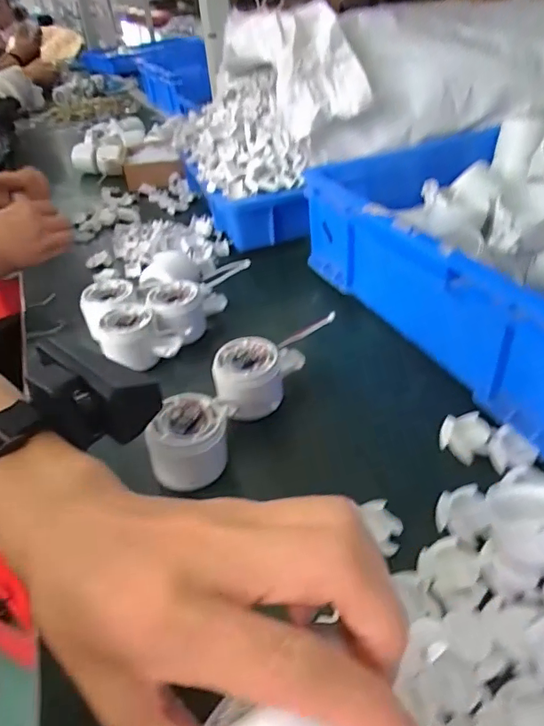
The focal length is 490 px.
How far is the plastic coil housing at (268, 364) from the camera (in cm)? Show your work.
Endpoints: (214, 354), (333, 321)
True span ≈ 10.9 cm
Span in pixels = √((333 - 214)² + (354 - 321)²) = 123 px
Distance = focal length · true span / span in pixels = 490 · 10.9 / 123 = 43.4 cm
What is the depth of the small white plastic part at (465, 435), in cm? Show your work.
Endpoints: (439, 435), (492, 435)
True span ≈ 4.3 cm
Span in pixels = 492 - 439 = 53 px
Distance = focal length · true span / span in pixels = 490 · 4.3 / 53 = 39.8 cm
